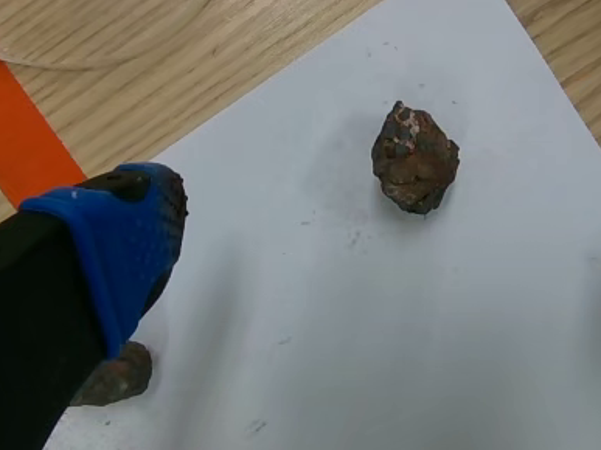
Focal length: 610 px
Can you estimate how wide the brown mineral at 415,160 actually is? It's about 21 mm across.
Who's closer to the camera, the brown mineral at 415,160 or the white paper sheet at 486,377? The brown mineral, it seems.
